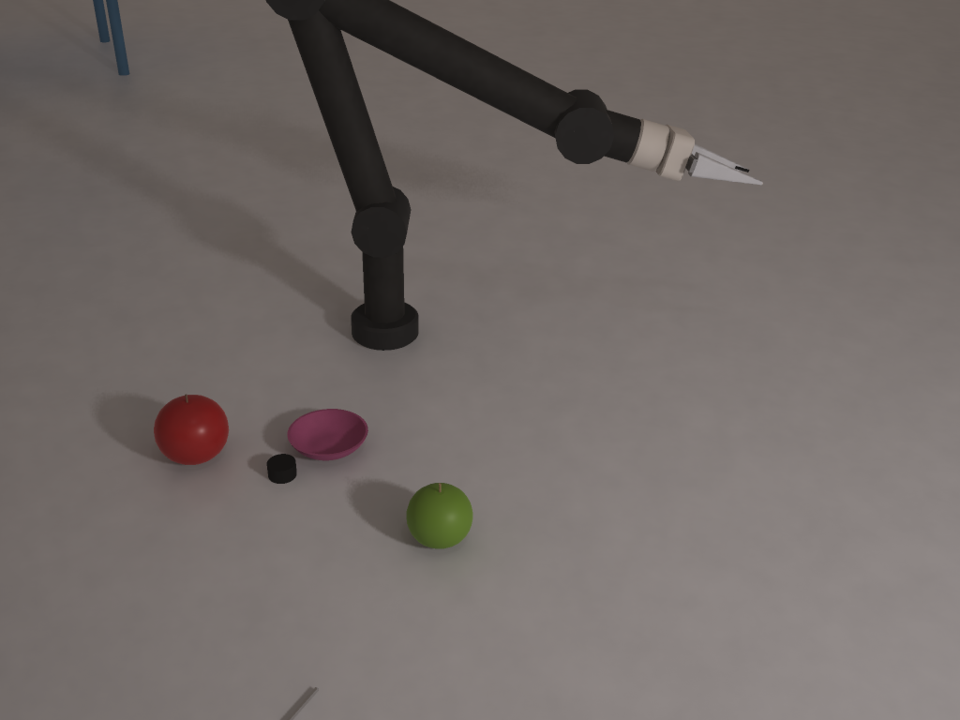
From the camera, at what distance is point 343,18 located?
1.14 m

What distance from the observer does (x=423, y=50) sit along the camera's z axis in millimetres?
1159

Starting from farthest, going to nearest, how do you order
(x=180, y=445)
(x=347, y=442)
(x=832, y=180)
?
(x=832, y=180) → (x=347, y=442) → (x=180, y=445)

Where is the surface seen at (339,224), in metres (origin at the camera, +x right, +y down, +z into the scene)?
(-0.253, -0.245, 1.731)

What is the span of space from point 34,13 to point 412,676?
2976 mm

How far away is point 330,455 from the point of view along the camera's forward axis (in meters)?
1.11

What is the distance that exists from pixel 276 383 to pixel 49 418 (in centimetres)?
28.2

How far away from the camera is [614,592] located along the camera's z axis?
968mm

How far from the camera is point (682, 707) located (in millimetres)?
851

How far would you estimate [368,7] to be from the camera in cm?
113.7

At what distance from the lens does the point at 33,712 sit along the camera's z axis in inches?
32.67

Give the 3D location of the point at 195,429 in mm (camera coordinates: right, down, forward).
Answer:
(-322, 79, 1083)

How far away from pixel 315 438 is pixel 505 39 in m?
2.10

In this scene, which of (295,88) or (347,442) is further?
(295,88)

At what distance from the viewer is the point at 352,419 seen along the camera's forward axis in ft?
3.88

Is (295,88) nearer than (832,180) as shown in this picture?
No

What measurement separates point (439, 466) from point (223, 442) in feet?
0.83
